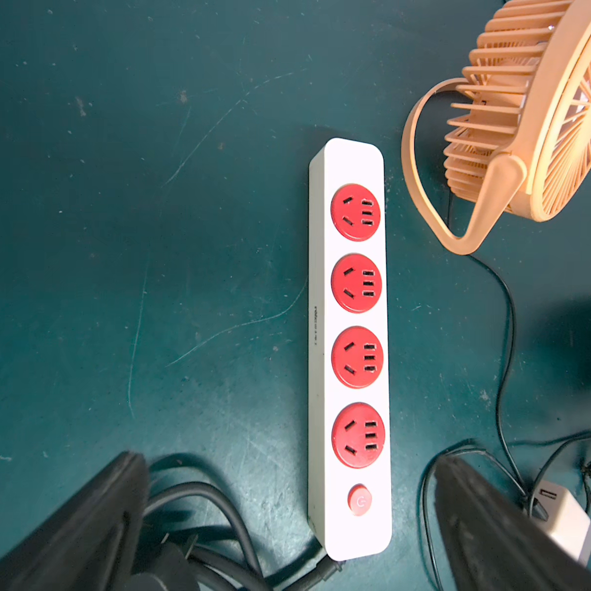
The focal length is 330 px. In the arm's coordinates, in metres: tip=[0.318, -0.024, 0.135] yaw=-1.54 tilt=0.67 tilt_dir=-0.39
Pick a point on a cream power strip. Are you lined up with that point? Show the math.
Cream power strip: pixel (350, 347)
Going straight down, the gripper lands at: (234, 398)
Error right in the picture: about 0.066 m
Error up in the picture: about 0.030 m
Picture right, in the arm's axes = (cos(yaw), sin(yaw)) = (cos(-1.54), sin(-1.54)) = (0.031, -1.000)
Picture up, in the arm's axes = (-sin(yaw), cos(yaw)) = (1.000, 0.031)
Move = error right * picture right + error up * picture up = 0.066 * (0.031, -1.000) + 0.030 * (1.000, 0.031) = (0.032, -0.065) m
New position = tip + move = (0.318, -0.024) + (0.032, -0.065) = (0.350, -0.089) m
Length of the move = sqrt(0.032^2 + (-0.065)^2) = 0.072 m
Lined up (within 0.02 m)? 0.072 >= 0.02, so no
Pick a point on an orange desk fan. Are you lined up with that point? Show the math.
Orange desk fan: pixel (539, 112)
Going straight down, the gripper lands at: (234, 398)
Error right in the picture: about 0.143 m
Error up in the picture: about 0.145 m
Picture right, in the arm's axes = (cos(yaw), sin(yaw)) = (cos(-1.54), sin(-1.54)) = (0.031, -1.000)
Picture up, in the arm's axes = (-sin(yaw), cos(yaw)) = (1.000, 0.031)
Move = error right * picture right + error up * picture up = 0.143 * (0.031, -1.000) + 0.145 * (1.000, 0.031) = (0.149, -0.139) m
New position = tip + move = (0.318, -0.024) + (0.149, -0.139) = (0.467, -0.163) m
Length of the move = sqrt(0.149^2 + (-0.139)^2) = 0.204 m
Lined up (within 0.02 m)? 0.204 >= 0.02, so no
